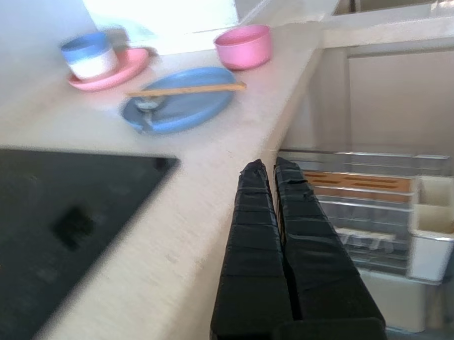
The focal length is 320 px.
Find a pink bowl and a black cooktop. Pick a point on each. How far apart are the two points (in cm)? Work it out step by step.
Pink bowl: at (245, 43), depth ≈ 58.9 cm
Black cooktop: at (26, 217), depth ≈ 40.3 cm
Offset across the image ≈ 40.6 cm
Depth offset = 58.9 - 40.3 = 18.6 cm
Distance = sqrt(offset across the image^2 + depth offset^2) = sqrt(40.6^2 + 18.6^2) = 44.7 cm
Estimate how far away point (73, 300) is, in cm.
29.5
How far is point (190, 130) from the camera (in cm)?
49.3
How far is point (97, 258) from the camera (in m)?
0.327
